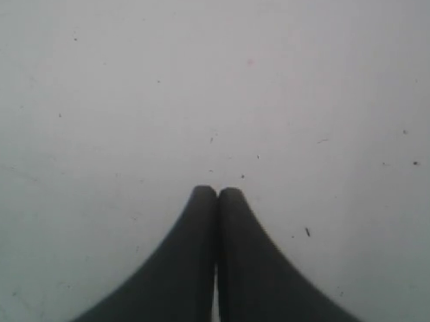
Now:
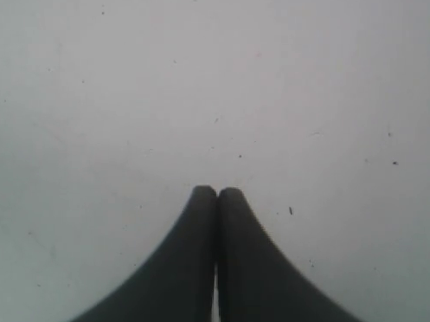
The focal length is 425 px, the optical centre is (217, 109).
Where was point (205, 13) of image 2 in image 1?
[187, 24]
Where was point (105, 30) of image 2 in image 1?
[81, 54]
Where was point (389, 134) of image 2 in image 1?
[405, 132]
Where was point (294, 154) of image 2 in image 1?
[302, 165]
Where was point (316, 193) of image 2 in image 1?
[332, 207]
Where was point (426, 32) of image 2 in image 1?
[427, 18]
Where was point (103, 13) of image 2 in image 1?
[77, 36]
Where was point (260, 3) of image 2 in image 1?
[246, 7]
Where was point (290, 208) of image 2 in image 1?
[306, 229]
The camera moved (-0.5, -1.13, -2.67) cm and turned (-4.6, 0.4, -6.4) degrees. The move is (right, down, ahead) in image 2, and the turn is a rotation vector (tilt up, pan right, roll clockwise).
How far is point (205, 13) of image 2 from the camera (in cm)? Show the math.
Same point in image 1: (187, 24)
Lens distortion: small
With the camera's turn undone = (187, 24) rotated by (4.6, -0.4, 6.4) degrees = (195, -15)
Parallax in y = -15 - 13 = -28 px
Pixels from centre = -15 - 109 = -124 px
Depth = (focal length * move down - pixels from centre * move ahead) / parallax = (425 * (-1.13) - (-124) * (-2.67)) / (-28) = (-480.25 - 331.08) / (-28) = -811.33 / (-28) = 29.0 cm
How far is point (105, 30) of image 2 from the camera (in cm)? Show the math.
Same point in image 1: (81, 54)
Lens distortion: small
With the camera's turn undone = (81, 54) rotated by (4.6, -0.4, 6.4) degrees = (85, 3)
Parallax in y = 3 - 30 = -27 px
Pixels from centre = 3 - 109 = -106 px
Depth = (focal length * move down - pixels from centre * move ahead) / parallax = (425 * (-1.13) - (-106) * (-2.67)) / (-27) = (-480.25 - 283.02) / (-27) = -763.27 / (-27) = 28.3 cm
